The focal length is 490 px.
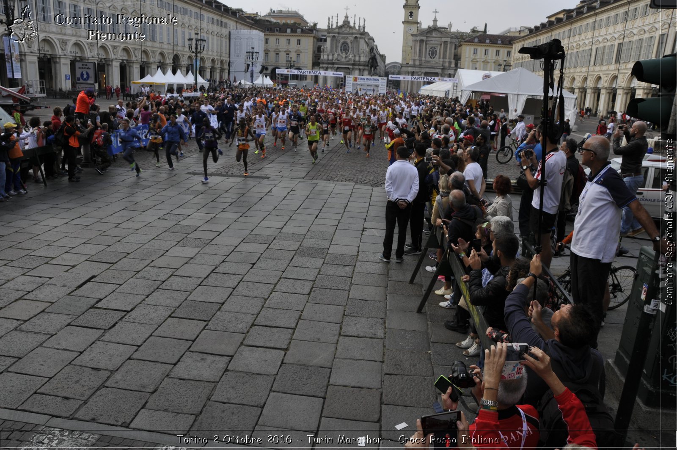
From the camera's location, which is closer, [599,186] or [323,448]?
[323,448]

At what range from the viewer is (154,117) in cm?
1522

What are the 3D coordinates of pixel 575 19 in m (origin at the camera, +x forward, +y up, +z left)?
(50.38, 21.02, -24.29)

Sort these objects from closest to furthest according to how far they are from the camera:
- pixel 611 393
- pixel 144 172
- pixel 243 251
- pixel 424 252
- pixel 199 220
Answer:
pixel 611 393 < pixel 424 252 < pixel 243 251 < pixel 199 220 < pixel 144 172

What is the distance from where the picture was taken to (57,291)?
5.51 meters

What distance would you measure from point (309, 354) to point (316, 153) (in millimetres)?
11761

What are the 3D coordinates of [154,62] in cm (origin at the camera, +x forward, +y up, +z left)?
(5091, 1677, 1903)

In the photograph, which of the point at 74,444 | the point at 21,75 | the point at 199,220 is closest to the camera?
the point at 74,444

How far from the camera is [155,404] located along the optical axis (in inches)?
143

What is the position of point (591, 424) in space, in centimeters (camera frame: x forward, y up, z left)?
(233, -95, -120)

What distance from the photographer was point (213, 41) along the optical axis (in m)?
65.1

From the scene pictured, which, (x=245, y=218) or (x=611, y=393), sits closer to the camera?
(x=611, y=393)

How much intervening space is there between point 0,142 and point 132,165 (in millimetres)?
3650

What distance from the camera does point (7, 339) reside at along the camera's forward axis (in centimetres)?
446

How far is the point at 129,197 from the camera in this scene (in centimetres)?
1012

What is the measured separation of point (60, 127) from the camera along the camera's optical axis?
36.3 ft

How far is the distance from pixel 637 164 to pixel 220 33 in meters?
68.5

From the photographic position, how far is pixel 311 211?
9.56 m

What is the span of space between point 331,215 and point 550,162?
457 cm

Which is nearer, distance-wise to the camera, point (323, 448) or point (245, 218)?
point (323, 448)

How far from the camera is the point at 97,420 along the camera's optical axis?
11.3 feet

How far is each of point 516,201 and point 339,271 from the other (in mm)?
6420

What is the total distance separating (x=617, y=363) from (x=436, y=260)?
299cm
